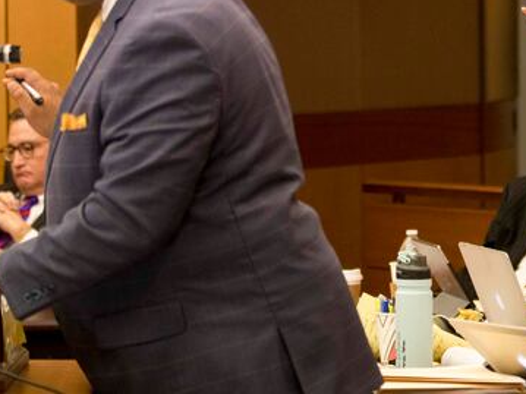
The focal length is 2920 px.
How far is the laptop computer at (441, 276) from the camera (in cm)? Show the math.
Edge pixels: (416, 240), (456, 313)
Real span ≈ 19.8 cm
Apparent span = sqrt((456 - 416)^2 + (313 - 240)^2) = 83 px
Distance = focal length * real span / apparent span = 2920 * 19.8 / 83 = 696.6 cm
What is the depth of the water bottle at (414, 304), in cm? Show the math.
Edge pixels: (413, 243), (412, 367)
Real span ≈ 24.0 cm
Apparent span = sqrt((413 - 412)^2 + (367 - 243)^2) = 124 px
Distance = focal length * real span / apparent span = 2920 * 24.0 / 124 = 565.2 cm
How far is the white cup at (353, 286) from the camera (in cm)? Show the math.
Edge pixels: (347, 268), (358, 301)
Real span ≈ 7.6 cm
Apparent span = sqrt((358 - 347)^2 + (301 - 268)^2) = 35 px
Distance = focal length * real span / apparent span = 2920 * 7.6 / 35 = 634.1 cm
